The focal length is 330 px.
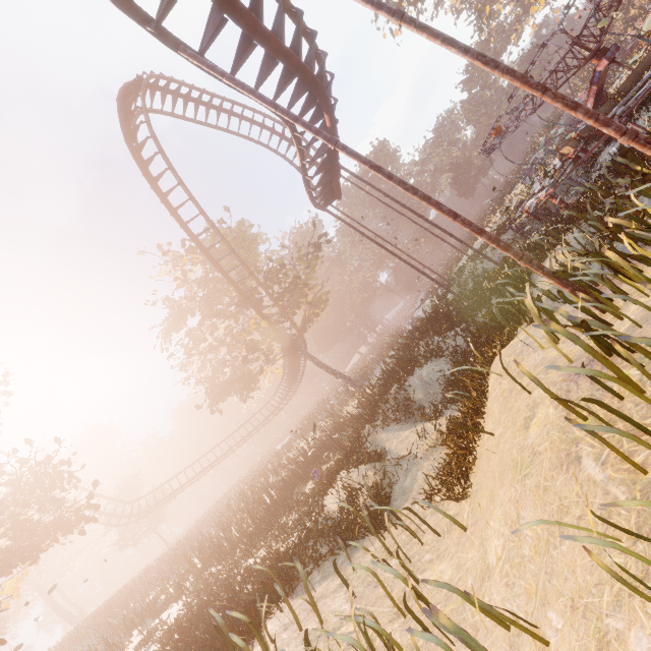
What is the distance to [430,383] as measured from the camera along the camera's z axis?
1202 cm

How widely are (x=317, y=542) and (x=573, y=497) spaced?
6.97 metres

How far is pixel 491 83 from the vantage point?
195ft

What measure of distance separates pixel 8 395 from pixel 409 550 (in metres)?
21.1

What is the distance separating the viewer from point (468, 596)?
9.75ft

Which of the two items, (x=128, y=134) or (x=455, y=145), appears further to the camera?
(x=455, y=145)

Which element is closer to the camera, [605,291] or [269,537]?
[605,291]

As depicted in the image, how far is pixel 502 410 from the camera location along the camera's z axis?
604 cm

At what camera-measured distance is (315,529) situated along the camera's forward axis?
27.9 feet

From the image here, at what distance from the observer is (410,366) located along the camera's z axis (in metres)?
12.8

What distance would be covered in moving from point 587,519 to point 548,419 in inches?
53.4

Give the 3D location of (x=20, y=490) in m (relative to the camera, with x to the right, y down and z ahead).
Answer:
(-13.43, 7.29, 14.35)

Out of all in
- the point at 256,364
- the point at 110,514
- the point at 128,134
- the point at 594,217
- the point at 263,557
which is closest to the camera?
the point at 594,217

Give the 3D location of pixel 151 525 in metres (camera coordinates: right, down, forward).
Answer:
(-22.53, 25.81, 42.03)

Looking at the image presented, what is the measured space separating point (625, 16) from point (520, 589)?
53327 mm

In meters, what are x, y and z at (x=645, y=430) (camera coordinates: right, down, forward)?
(2.61, 0.86, 2.66)

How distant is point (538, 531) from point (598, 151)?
1591cm

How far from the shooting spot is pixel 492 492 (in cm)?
487

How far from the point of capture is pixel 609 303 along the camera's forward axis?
15.7 feet

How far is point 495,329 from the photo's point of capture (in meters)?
12.0

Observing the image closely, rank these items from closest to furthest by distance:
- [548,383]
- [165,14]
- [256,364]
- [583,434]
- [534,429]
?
1. [583,434]
2. [534,429]
3. [548,383]
4. [165,14]
5. [256,364]

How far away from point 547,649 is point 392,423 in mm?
9220

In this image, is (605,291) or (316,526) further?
(316,526)
